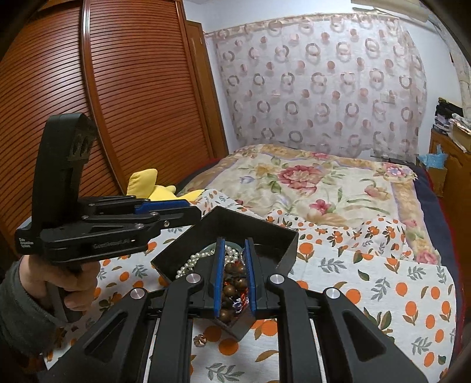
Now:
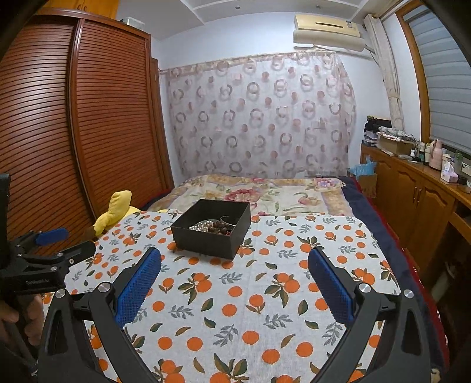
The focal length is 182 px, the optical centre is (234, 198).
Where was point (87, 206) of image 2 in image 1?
[114, 181]
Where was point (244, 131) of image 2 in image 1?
[306, 97]
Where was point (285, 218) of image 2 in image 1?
[355, 258]
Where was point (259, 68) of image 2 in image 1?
[317, 28]
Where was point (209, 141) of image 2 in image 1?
[266, 106]
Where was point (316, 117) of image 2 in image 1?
[385, 89]
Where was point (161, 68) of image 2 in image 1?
[206, 31]
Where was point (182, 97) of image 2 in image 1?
[234, 59]
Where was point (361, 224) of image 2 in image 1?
[451, 288]
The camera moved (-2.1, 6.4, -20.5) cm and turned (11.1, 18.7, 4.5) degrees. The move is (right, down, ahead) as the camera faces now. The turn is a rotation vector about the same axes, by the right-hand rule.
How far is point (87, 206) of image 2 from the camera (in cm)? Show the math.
In image 1: (114, 181)
Lens distortion: too large to triangulate
Estimated depth ≈ 73.7 cm
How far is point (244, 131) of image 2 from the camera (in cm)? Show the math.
In image 1: (306, 97)
Lens distortion: too large to triangulate
Estimated depth ≈ 205.2 cm
